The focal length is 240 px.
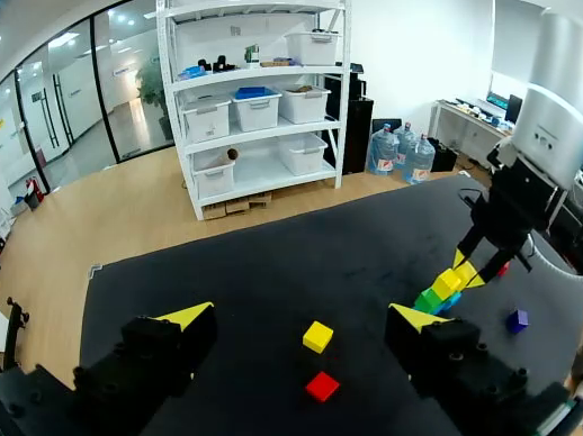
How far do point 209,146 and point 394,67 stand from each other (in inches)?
72.42

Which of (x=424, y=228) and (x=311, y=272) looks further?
(x=424, y=228)

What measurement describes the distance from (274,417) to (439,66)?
3004 millimetres

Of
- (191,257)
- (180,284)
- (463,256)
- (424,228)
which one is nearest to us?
(463,256)

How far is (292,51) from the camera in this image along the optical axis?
1284 millimetres

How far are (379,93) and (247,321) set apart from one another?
2292 mm

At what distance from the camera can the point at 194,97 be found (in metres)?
1.52

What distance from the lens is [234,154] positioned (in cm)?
143.7

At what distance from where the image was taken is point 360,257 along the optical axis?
1.397 feet

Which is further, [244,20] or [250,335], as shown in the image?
[244,20]

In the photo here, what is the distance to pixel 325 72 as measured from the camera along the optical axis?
1292mm

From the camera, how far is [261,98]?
1304mm

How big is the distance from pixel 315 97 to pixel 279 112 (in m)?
0.33

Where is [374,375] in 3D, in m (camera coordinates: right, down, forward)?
(0.111, 0.217, 0.257)

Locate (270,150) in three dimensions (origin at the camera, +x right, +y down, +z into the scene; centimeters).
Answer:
(-18.7, -60.4, 203.9)

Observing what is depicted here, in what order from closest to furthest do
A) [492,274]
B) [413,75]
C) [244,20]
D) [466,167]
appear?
[492,274] < [244,20] < [413,75] < [466,167]

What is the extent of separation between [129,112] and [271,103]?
7.427 ft

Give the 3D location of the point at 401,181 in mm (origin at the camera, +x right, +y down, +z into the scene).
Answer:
(1030, -348, 2046)

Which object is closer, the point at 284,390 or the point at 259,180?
the point at 284,390

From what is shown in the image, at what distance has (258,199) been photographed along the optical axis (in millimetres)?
1749

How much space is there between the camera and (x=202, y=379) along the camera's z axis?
0.841ft

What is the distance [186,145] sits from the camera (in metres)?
1.33

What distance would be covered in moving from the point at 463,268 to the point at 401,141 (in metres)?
2.01
